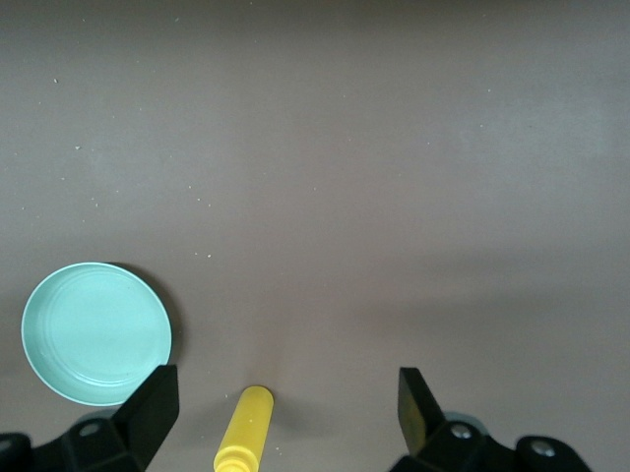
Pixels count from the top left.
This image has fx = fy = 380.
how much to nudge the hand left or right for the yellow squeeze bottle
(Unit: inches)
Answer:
2.7 inches to the left
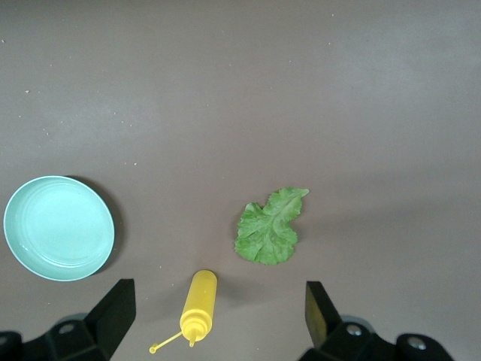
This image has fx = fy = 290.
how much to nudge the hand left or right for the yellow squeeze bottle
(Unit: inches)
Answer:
2.0 inches to the left
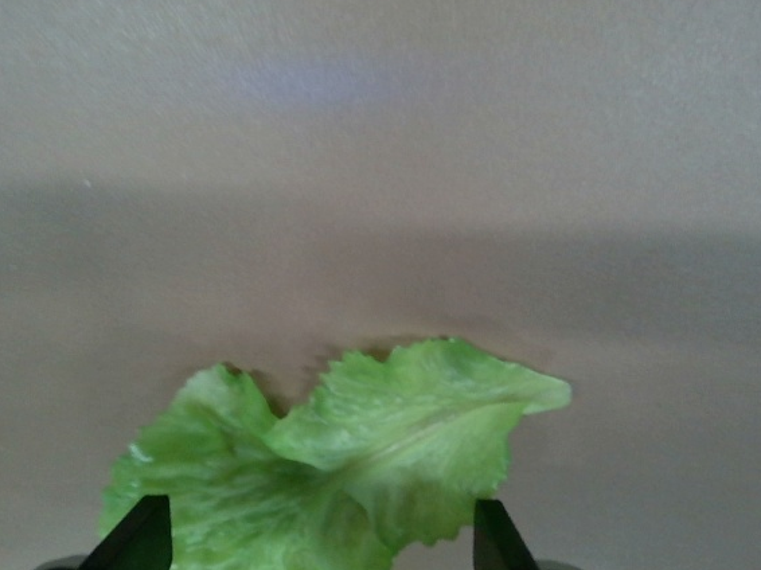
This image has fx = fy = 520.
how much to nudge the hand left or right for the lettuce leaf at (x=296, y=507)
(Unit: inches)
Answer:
0.4 inches to the left
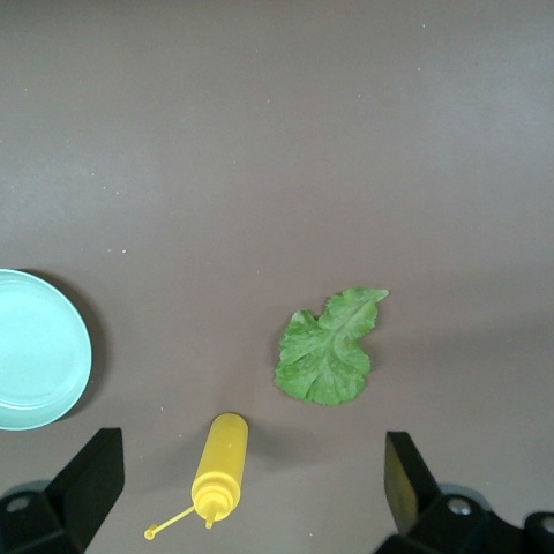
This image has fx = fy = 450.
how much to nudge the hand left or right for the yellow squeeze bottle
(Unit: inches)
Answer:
2.1 inches to the left
